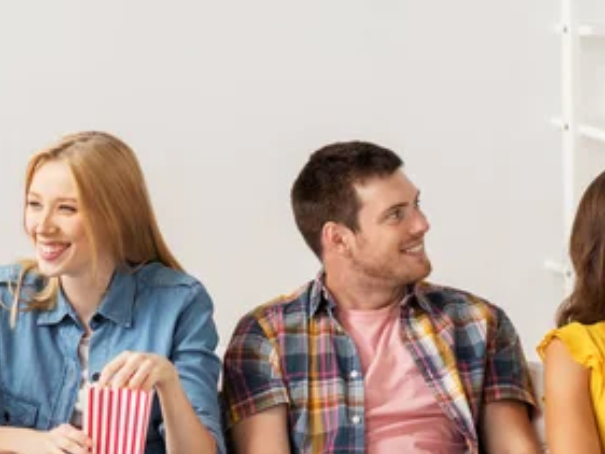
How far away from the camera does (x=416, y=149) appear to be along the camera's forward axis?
484 centimetres

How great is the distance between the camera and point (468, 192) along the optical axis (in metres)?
4.89

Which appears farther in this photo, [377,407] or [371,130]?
[371,130]

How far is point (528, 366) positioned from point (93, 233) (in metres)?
0.78

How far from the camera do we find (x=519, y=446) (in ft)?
9.64

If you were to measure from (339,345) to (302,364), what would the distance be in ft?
0.24

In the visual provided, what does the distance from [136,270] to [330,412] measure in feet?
1.30

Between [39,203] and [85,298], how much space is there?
0.17m

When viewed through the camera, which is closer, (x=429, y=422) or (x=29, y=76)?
(x=429, y=422)

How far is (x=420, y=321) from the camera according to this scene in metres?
3.02

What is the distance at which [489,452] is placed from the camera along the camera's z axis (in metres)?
3.00

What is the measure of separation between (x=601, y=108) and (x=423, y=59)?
520 millimetres

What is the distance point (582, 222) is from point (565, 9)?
1856 mm

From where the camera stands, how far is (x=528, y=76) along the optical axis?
16.1 feet

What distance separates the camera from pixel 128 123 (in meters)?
4.72

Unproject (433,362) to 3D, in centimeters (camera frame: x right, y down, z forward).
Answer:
(21, 22, 298)

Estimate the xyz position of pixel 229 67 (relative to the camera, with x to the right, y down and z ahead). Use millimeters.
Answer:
(-190, -414, 4753)

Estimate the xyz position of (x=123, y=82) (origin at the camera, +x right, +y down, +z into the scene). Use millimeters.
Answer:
(-460, -371, 4712)

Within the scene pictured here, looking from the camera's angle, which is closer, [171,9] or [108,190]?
[108,190]

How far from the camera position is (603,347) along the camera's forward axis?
2917 mm

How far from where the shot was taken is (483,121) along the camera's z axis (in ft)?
16.0
